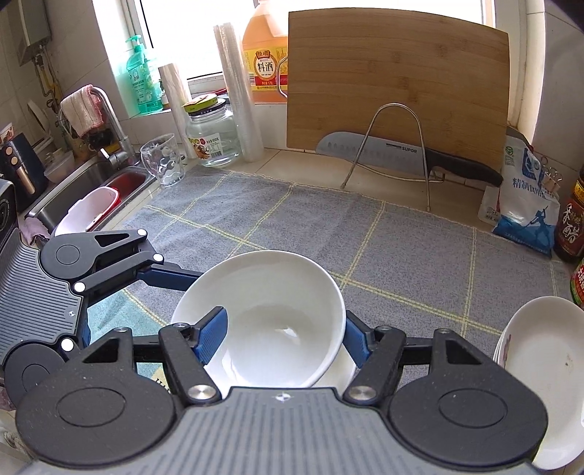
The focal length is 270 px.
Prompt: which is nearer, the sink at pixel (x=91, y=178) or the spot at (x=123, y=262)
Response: Closer: the spot at (x=123, y=262)

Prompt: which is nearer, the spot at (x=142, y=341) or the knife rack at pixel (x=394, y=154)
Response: Closer: the spot at (x=142, y=341)

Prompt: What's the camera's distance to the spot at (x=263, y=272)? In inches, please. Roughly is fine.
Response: It's roughly 6 in from the lens.

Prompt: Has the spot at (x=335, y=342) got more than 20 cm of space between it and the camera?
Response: no

